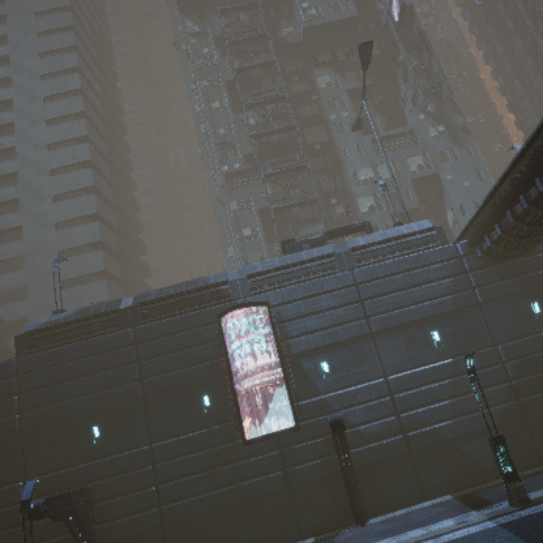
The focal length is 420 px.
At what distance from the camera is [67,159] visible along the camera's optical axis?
44.8 m

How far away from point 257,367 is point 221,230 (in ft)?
79.5

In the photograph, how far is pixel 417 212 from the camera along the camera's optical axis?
39.6 metres

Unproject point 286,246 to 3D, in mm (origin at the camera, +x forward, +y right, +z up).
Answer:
(26388, 1099, 1552)

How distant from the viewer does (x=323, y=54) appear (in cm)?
4614

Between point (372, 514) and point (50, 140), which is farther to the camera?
point (50, 140)

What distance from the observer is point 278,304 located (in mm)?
22369

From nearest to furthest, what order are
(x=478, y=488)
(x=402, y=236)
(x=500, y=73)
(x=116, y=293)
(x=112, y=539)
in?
(x=478, y=488)
(x=112, y=539)
(x=402, y=236)
(x=116, y=293)
(x=500, y=73)

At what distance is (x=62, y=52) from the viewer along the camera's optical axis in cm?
5037

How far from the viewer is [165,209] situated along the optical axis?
79.2 metres

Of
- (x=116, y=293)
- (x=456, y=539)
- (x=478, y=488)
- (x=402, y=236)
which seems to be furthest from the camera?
(x=116, y=293)

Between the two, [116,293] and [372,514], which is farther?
[116,293]

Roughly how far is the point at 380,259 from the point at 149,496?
54.1 ft

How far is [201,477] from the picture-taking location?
1993 cm

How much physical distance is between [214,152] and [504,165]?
48770 millimetres

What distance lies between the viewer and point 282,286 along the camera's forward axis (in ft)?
76.0

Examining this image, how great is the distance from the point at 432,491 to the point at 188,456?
11.8 m

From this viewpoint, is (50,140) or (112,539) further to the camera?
(50,140)

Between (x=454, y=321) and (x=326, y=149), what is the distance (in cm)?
2596

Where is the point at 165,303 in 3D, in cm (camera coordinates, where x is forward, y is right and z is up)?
(2350, -557, -179)

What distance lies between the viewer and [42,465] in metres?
21.3

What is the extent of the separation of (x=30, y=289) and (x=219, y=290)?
82.6 ft

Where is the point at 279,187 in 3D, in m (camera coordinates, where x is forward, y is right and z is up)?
(39.45, 1.04, 7.76)
